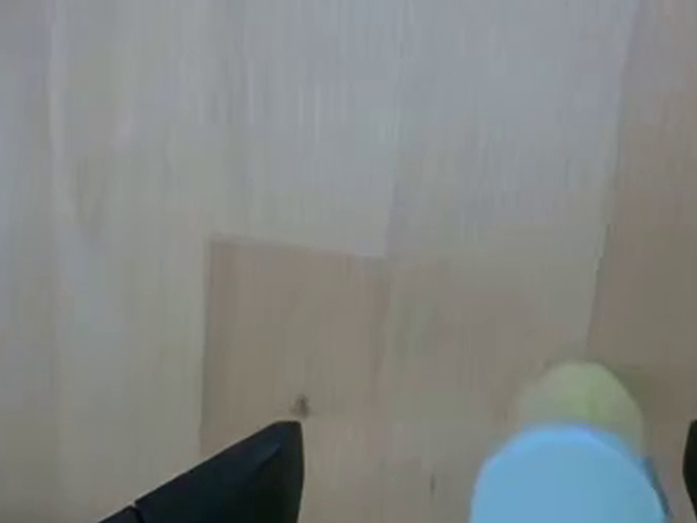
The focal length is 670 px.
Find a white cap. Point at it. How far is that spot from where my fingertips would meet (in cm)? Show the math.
Where the fingertips would meet: pixel (489, 455), depth ≈ 11.0 cm
White cap: pixel (571, 521), depth ≈ 8.7 cm
Forward = object depth - fingertip depth = 8.7 - 11.0 = -2.3 cm
Right of the fingertips ≈ 0.9 cm
Down from the fingertips ≈ 0.5 cm
Straight-line distance = √(forward² + right² + down²) = √((-2.3)² + 0.9² + 0.5²) = 2.5 cm
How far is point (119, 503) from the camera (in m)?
0.186
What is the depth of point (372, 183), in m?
0.152
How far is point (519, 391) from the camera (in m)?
0.151
